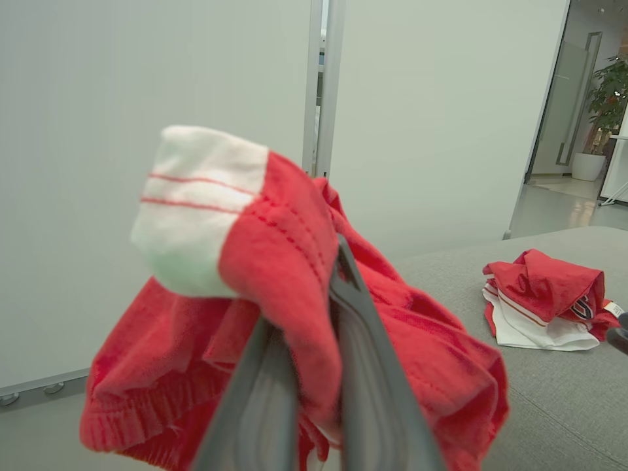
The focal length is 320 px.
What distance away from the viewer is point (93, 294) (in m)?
0.653

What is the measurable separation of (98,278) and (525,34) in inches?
56.61

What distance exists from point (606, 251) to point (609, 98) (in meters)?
4.780

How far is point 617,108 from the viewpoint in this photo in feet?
12.908

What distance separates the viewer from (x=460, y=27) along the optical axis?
0.894 m

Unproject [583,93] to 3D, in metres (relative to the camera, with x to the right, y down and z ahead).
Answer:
(3.591, -1.884, 4.122)

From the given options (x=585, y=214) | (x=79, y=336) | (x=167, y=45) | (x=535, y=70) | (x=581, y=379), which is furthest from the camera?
(x=585, y=214)

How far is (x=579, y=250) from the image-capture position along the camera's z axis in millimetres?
797

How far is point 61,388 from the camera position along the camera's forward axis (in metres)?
0.722

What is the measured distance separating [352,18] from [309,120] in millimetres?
254

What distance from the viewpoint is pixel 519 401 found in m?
0.401

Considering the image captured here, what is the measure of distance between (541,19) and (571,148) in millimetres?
4400

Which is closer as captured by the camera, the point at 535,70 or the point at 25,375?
the point at 25,375

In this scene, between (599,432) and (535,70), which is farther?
(535,70)

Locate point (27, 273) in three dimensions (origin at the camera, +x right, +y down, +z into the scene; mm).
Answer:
(-539, 73, 581)

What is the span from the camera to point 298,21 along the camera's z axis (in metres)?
0.676

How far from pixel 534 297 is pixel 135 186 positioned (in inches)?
28.08

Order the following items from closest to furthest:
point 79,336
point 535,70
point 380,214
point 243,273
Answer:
1. point 243,273
2. point 79,336
3. point 380,214
4. point 535,70

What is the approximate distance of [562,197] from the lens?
346.2 cm

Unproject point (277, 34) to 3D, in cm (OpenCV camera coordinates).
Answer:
(-7.8, -42.8, 66.3)

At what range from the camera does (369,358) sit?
0.064m

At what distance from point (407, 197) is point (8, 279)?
3.252 ft

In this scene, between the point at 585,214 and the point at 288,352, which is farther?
the point at 585,214
